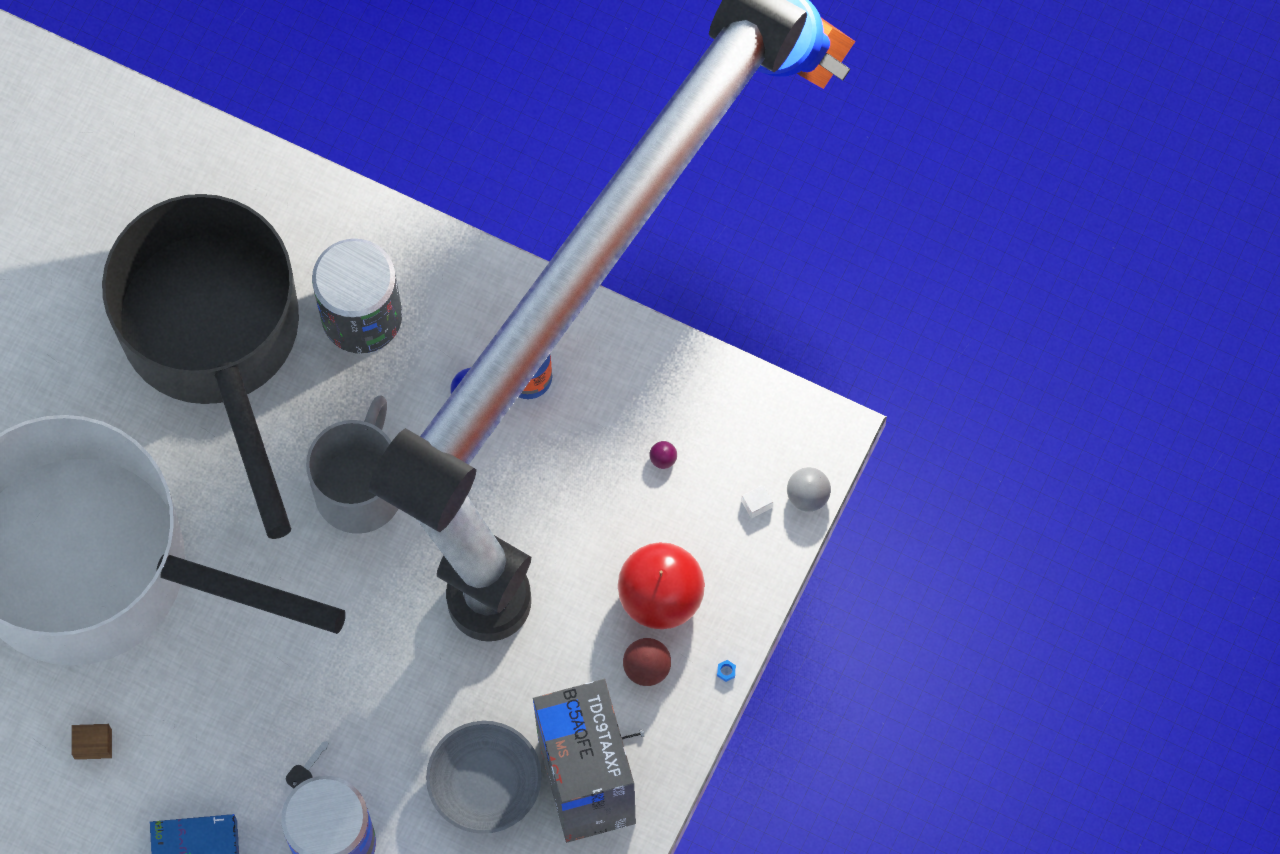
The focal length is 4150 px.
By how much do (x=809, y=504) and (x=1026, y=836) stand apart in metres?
0.904

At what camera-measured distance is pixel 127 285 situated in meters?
3.786

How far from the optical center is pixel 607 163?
15.461ft

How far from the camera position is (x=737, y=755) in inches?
177.33

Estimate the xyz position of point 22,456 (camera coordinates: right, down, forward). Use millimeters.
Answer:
(-550, 26, 3698)

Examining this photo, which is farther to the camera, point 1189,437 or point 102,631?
point 1189,437

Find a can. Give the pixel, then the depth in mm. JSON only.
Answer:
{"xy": [327, 818], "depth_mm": 3532}

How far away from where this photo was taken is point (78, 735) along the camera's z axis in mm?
3643

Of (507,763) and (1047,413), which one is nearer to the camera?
(507,763)

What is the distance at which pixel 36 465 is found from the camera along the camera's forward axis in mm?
3732

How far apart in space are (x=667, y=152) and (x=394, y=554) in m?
0.555

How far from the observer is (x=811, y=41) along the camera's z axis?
3514 mm

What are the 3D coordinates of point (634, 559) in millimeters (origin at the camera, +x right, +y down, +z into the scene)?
(-5, 117, 3651)

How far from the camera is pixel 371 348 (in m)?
3.760

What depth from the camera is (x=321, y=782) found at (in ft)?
11.617

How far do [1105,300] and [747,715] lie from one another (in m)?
0.626

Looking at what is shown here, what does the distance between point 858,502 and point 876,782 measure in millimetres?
317
